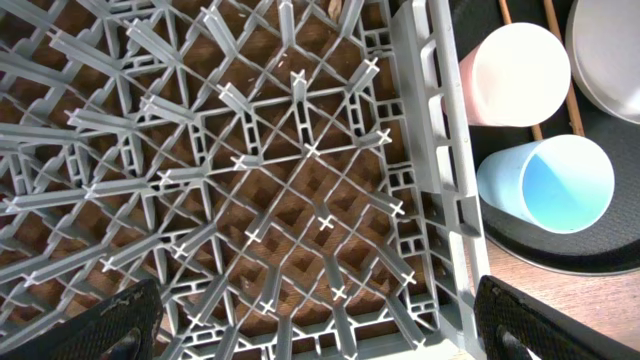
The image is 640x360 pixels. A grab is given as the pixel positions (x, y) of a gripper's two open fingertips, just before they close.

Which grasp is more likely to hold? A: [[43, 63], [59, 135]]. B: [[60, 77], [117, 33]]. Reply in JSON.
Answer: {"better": "B", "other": "misses"}

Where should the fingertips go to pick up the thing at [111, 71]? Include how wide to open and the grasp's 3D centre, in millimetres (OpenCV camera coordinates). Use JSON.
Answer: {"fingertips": [[79, 16], [94, 90]], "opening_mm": 58, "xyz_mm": [-187, -102, 258]}

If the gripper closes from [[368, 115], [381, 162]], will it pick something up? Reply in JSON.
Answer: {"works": true}

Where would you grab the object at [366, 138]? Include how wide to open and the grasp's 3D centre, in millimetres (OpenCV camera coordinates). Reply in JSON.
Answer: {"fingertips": [[366, 121], [375, 158]], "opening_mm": 33, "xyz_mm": [45, -36, 290]}

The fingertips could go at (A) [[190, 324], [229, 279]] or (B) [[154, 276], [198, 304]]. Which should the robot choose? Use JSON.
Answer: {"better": "A", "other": "finger_hits_object"}

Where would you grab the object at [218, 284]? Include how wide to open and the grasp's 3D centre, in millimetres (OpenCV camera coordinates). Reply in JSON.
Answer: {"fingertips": [[188, 324], [229, 277]], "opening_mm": 54, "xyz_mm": [-96, 103, 277]}

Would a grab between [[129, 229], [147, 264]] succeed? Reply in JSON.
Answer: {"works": true}

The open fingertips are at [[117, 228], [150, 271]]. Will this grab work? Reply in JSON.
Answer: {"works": true}

